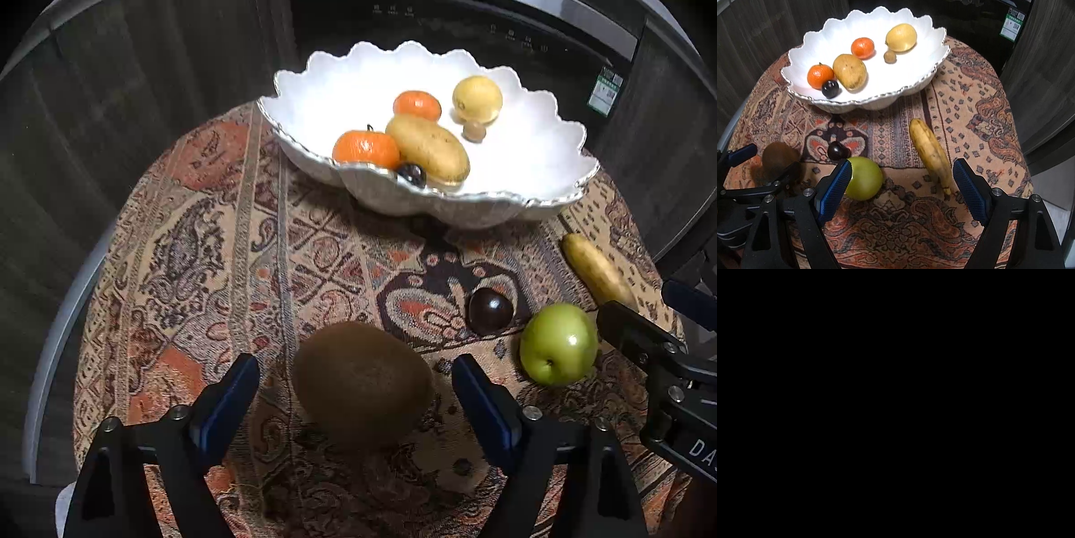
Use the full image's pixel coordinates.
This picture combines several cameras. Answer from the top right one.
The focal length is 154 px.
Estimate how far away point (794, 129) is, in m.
0.204
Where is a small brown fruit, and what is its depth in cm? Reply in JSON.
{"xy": [890, 56], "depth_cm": 25.4}
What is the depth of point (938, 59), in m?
0.200
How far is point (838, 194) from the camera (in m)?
0.086
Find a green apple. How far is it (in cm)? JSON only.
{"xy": [863, 178], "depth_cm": 13.5}
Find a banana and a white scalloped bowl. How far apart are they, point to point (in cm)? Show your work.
Banana: pixel (931, 153), depth ≈ 15.9 cm
White scalloped bowl: pixel (919, 64), depth ≈ 25.0 cm
Difference in the image plane ≈ 12.9 cm
Depth difference = 25.0 - 15.9 = 9.1 cm
Total distance = √(difference in the image plane² + depth difference²) = √(12.9² + 9.1²) = 15.8 cm
